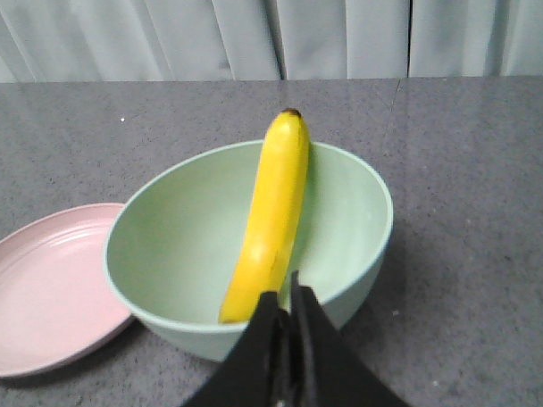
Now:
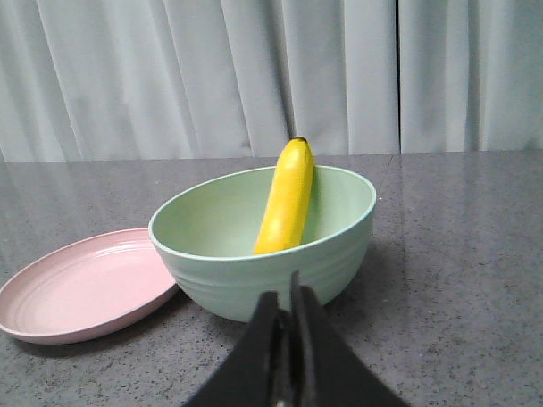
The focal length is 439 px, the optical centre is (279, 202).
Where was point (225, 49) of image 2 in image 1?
out of view
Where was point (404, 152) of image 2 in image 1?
[412, 76]
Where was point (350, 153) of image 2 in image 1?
[349, 76]
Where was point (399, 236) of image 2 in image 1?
[410, 212]
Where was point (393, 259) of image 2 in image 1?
[404, 249]
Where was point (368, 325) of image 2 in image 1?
[378, 354]
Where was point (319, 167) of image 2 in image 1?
[316, 144]
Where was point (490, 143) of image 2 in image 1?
[517, 65]
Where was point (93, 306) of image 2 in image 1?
[56, 316]
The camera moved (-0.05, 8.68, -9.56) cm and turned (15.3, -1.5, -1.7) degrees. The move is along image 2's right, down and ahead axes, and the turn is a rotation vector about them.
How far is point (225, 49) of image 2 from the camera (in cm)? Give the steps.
Match in image 1: out of view, so can't triangulate
Depth ≈ 79.7 cm
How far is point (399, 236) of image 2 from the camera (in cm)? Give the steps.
Match in image 1: (410, 212)
Lens distortion: small
With the camera's turn undone = (410, 212) rotated by (-15.3, 1.5, 1.7) degrees = (427, 338)
Disparity in y = 338 − 236 = 102 px
Pixels from centre = 338 − 202 = 136 px
Depth = (focal length × move down − pixels from centre × move ahead) / disparity = (439 × 8.68 − 136 × (-9.56)) / 102 = (3810.52 − (-1300.16)) / 102 = 5110.68 / 102 = 50.1 cm
